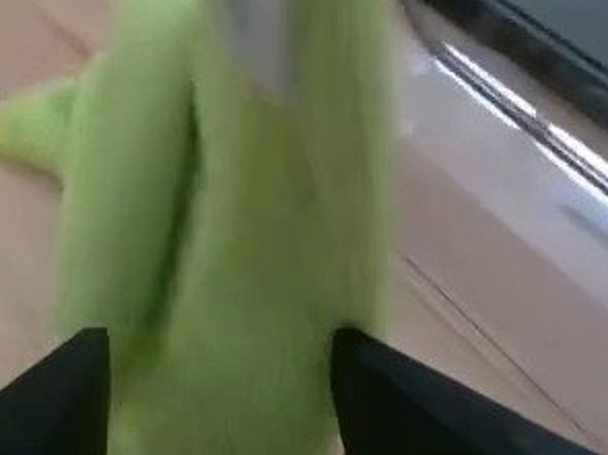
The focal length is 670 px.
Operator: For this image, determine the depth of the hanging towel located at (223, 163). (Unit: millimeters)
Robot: About 110 millimeters.
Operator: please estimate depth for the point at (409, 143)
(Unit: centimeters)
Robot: About 32.0 centimeters.
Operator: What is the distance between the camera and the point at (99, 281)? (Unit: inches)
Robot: About 5.5 inches.
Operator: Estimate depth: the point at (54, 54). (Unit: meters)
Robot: About 0.289 meters.
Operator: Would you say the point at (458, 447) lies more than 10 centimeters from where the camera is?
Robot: No.
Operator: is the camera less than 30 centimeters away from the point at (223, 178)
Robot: Yes.
